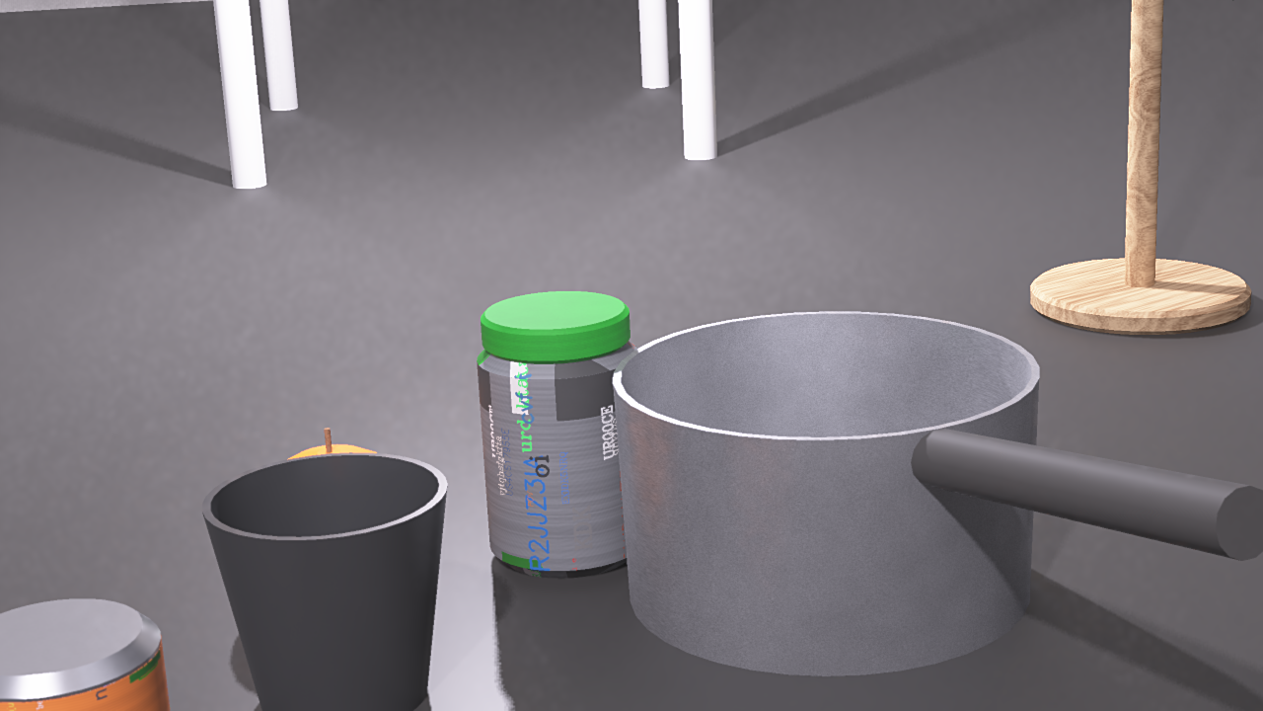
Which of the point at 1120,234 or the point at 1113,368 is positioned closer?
the point at 1113,368

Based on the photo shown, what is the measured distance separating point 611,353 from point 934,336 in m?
0.143

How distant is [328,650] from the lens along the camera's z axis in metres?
0.715

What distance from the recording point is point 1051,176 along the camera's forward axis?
1574 mm

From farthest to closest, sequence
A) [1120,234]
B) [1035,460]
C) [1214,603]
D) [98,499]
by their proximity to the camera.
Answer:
1. [1120,234]
2. [98,499]
3. [1214,603]
4. [1035,460]

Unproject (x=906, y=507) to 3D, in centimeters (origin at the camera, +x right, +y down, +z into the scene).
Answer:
(10.1, 5.6, 73.9)

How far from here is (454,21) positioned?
264.3cm

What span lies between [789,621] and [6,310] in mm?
755

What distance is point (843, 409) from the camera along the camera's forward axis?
0.897 m

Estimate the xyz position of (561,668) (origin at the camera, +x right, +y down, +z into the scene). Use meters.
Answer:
(-0.027, 0.120, 0.775)

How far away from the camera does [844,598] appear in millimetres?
748

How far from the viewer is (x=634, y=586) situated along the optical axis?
0.812 metres

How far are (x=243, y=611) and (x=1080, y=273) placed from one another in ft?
2.231

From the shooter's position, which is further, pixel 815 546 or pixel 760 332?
pixel 760 332

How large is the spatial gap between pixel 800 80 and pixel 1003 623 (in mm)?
1338

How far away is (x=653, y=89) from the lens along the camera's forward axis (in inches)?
80.85

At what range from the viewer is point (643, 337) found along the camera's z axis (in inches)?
47.27
